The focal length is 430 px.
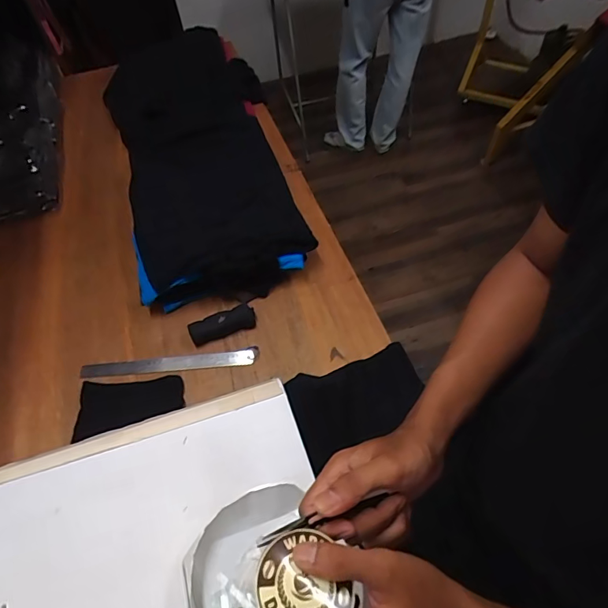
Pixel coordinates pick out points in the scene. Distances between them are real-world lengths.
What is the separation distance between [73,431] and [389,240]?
161.4cm

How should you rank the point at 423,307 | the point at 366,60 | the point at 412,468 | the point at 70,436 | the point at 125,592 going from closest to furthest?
the point at 412,468 → the point at 125,592 → the point at 70,436 → the point at 423,307 → the point at 366,60

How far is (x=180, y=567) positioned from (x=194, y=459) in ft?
0.386

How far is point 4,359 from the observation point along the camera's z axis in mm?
840

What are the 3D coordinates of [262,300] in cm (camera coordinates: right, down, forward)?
(-8.5, -0.8, 88.1)

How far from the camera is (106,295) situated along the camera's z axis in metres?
0.922

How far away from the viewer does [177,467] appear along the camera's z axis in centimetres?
54.8

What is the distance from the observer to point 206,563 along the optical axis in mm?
479

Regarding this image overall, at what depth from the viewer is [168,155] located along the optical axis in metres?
1.124

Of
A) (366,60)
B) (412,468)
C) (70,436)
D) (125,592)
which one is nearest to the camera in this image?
(412,468)

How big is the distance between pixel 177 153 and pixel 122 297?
0.435 meters

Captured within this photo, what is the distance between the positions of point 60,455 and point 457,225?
76.80 inches

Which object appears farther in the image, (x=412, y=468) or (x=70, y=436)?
(x=70, y=436)

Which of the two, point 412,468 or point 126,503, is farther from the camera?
point 126,503

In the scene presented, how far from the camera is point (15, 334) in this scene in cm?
87.7

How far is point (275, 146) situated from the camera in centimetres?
121.9

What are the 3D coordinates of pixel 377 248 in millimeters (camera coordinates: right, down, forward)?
(344, -260, 2027)

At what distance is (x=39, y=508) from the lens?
51.9 centimetres

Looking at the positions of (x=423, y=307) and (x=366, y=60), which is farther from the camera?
(x=366, y=60)

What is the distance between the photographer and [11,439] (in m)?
0.743

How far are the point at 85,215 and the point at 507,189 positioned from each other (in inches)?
76.47

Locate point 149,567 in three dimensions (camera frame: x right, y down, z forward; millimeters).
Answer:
(-174, 298, 490)

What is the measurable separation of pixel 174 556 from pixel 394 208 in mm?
1943
